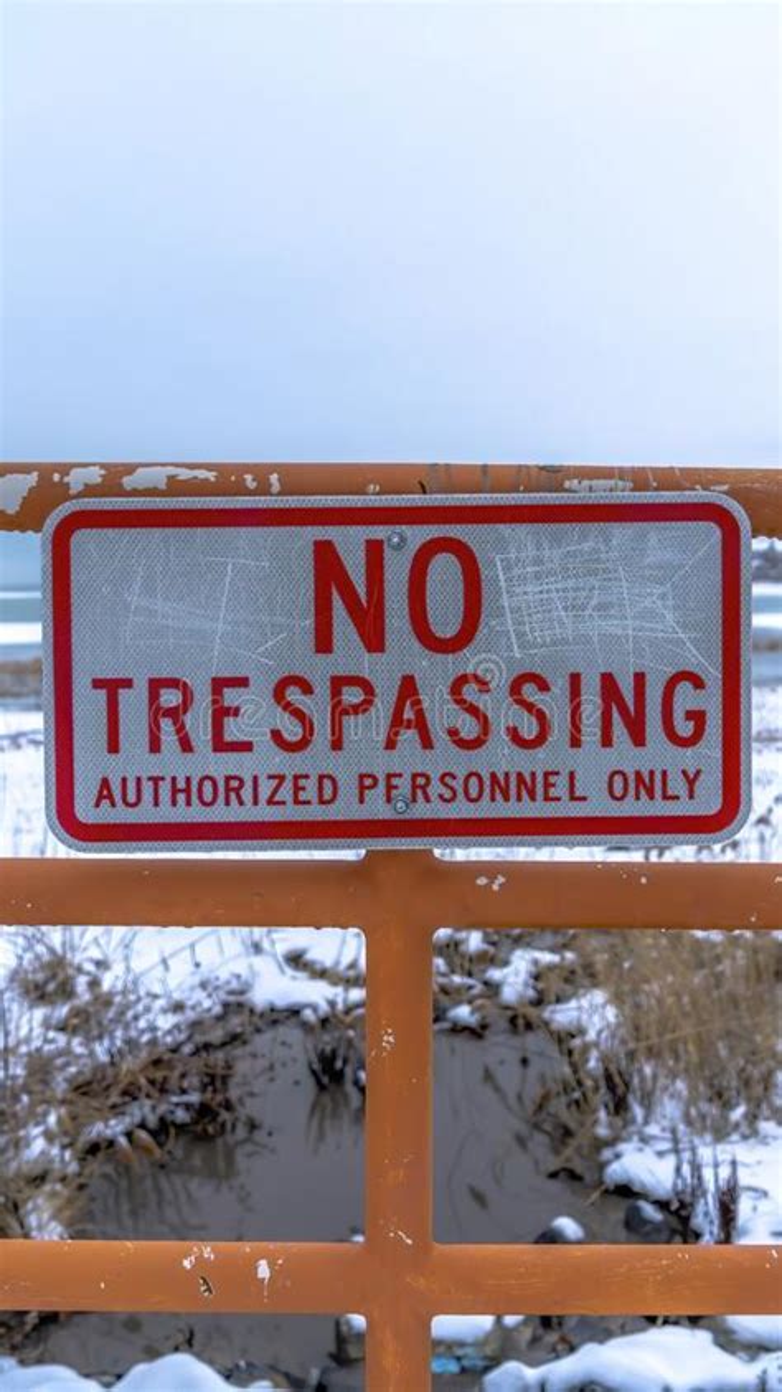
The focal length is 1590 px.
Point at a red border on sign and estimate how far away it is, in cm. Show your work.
Pixel: (383, 823)
Edges: (56, 679), (739, 669)
Apparent size = sqrt((739 - 56)^2 + (679 - 669)^2) = 683 px
True size: about 59.0 cm
Distance = focal length * true size / apparent size = 1590 * 59.0 / 683 = 137.3 cm
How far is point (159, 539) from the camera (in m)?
1.370
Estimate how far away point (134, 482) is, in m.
1.367
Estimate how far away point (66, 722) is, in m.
1.377
